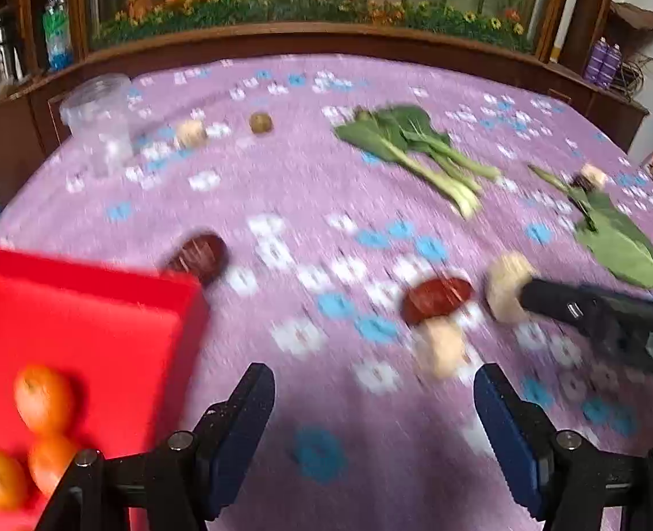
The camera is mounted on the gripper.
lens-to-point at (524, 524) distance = 4 inches.
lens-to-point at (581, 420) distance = 6 inches.
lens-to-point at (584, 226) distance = 10 inches.
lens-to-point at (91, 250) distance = 9 inches.
